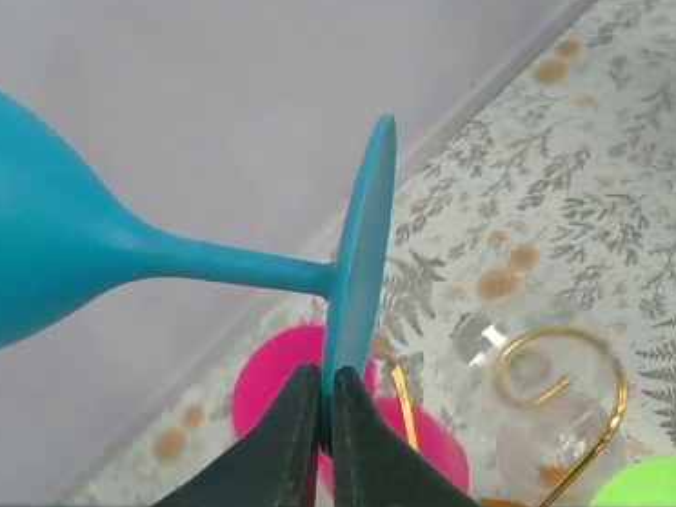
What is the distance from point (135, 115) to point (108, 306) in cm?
20.0

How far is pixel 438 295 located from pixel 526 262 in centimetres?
9.5

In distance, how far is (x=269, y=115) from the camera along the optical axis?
2.321 ft

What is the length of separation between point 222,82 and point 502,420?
40.3 centimetres

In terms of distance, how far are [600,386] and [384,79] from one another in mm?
391

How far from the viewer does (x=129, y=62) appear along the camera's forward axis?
1.936 feet

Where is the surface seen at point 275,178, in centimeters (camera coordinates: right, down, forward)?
(-6.6, -7.8, 75.4)

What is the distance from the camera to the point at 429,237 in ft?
2.575

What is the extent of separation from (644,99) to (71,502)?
2.533ft

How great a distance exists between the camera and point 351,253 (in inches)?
5.64

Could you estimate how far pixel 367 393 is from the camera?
0.407 ft

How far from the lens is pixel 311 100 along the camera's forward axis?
730 millimetres

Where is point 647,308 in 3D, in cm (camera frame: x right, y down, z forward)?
(28.7, 5.1, 65.0)

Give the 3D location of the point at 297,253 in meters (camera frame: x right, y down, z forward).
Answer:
(-0.048, 0.001, 0.836)

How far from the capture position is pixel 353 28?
0.717 m

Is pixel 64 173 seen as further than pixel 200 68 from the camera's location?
No

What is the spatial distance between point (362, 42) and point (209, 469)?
68.9 cm

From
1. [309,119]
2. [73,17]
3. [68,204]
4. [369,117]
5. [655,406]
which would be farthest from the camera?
[369,117]

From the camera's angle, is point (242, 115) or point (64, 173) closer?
point (64, 173)

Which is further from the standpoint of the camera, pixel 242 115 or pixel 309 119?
pixel 309 119

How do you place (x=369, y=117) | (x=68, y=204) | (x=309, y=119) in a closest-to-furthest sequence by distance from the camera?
(x=68, y=204) → (x=309, y=119) → (x=369, y=117)

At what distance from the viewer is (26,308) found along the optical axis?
154 mm

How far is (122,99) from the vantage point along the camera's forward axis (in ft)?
1.972
